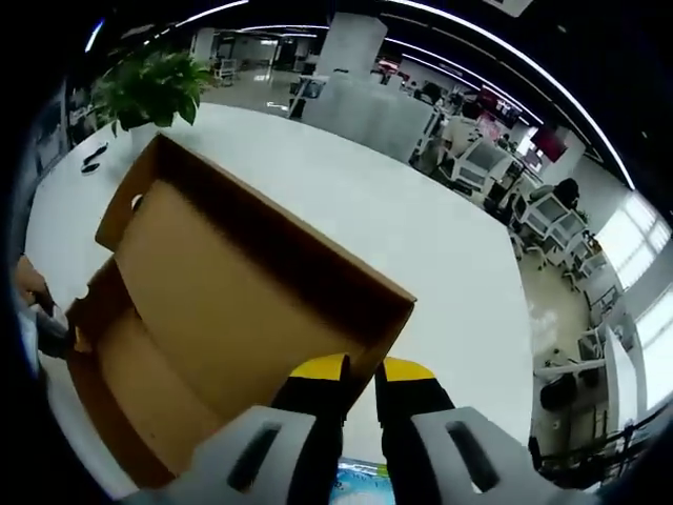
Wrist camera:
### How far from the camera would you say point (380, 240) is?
17.2 inches

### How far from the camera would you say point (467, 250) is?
20.3 inches

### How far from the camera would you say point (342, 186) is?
20.6 inches

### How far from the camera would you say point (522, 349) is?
14.2 inches

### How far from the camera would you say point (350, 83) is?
27.6 inches

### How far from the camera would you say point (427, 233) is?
19.9 inches

